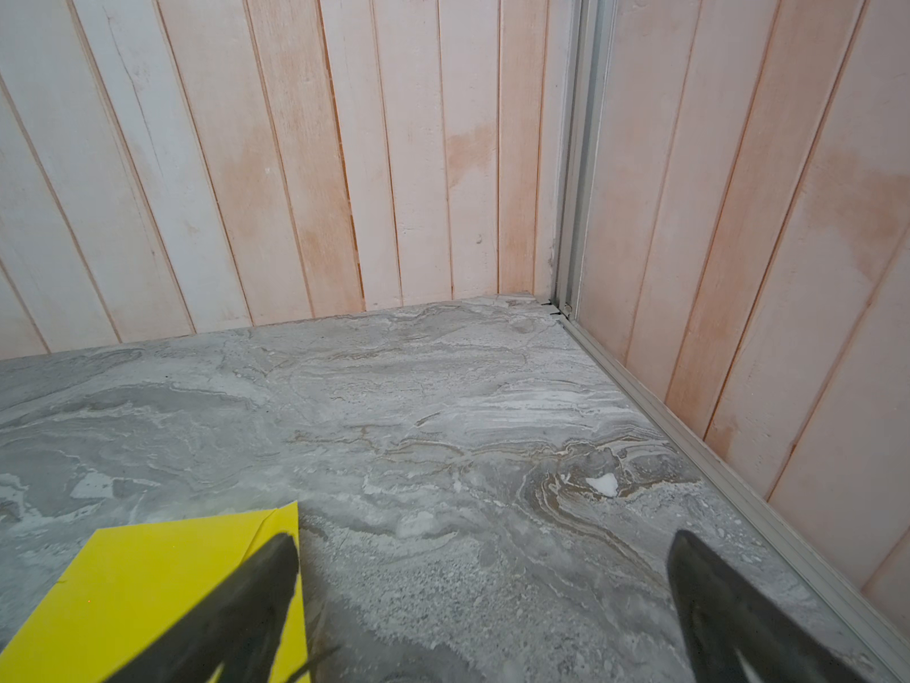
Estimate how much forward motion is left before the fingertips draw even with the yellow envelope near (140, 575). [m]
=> 0.08 m
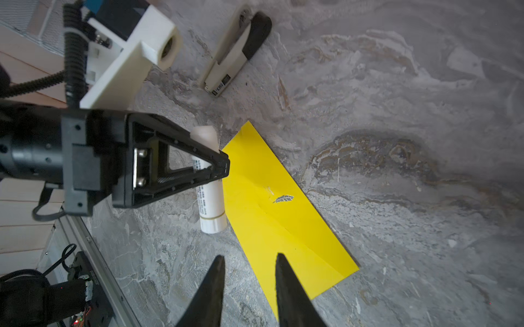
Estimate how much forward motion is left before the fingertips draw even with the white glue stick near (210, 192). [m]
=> 0.07 m
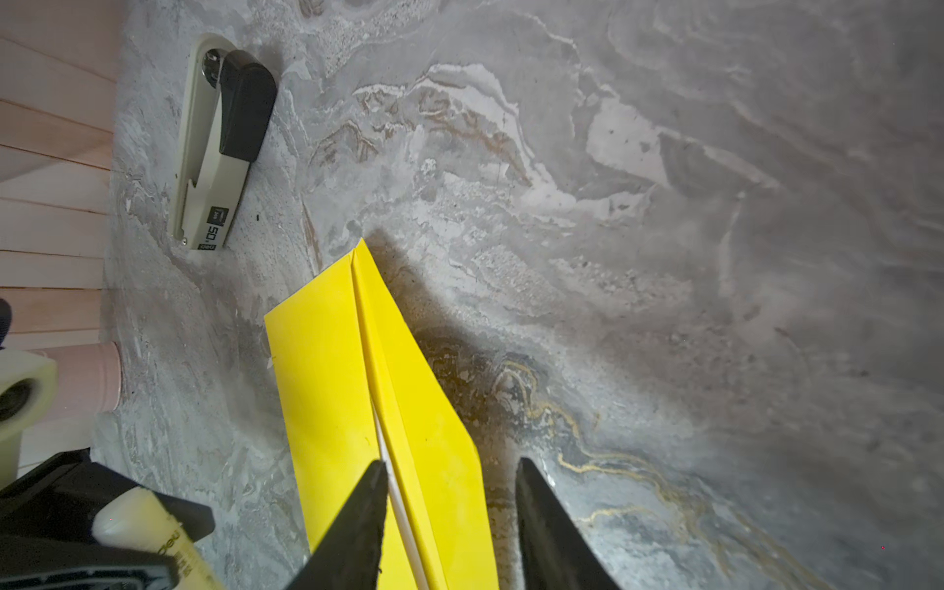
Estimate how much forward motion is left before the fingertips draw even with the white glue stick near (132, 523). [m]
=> 0.03 m
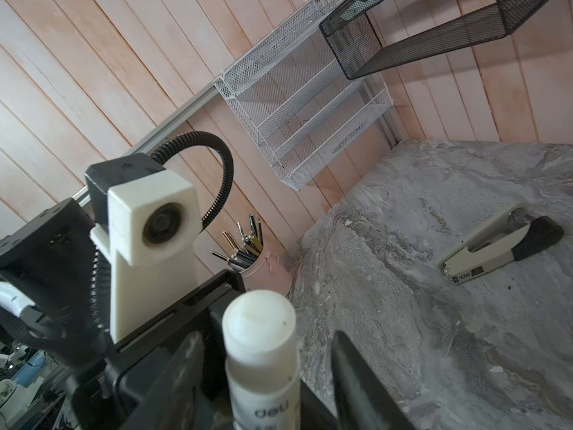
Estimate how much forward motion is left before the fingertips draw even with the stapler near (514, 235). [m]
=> 0.25 m
